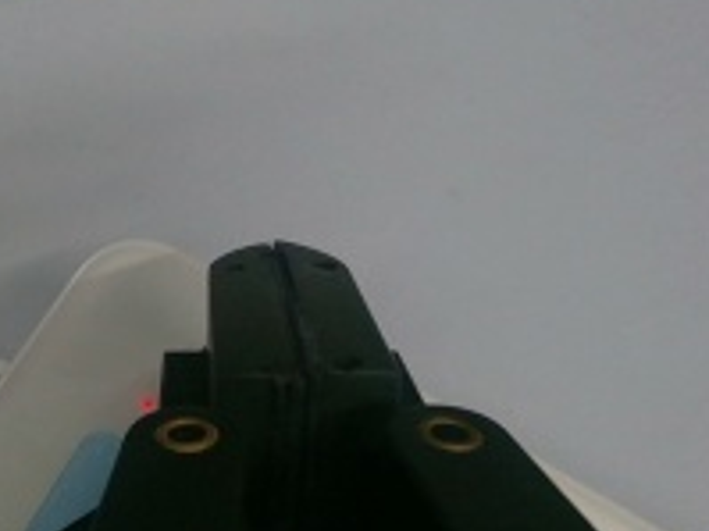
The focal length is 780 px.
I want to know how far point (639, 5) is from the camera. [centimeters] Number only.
23.8
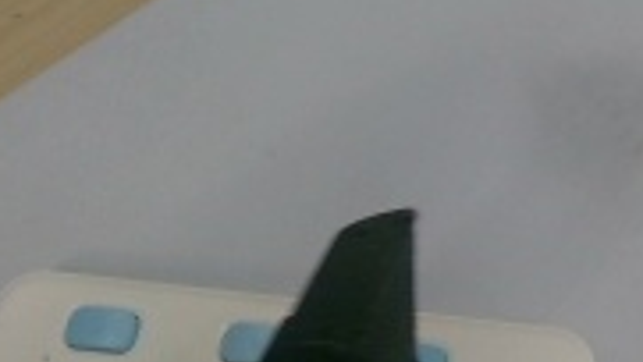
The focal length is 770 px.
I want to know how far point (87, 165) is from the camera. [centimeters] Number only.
28.7
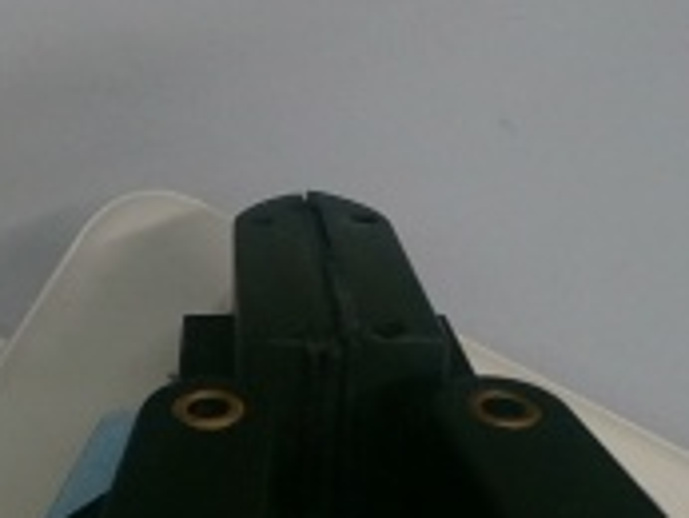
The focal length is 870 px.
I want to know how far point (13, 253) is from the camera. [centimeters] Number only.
13.8
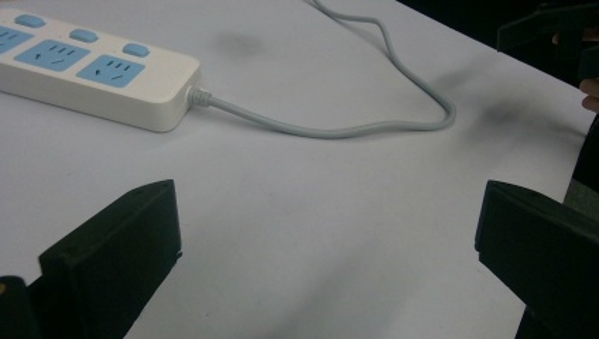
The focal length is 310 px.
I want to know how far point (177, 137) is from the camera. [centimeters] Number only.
22.9
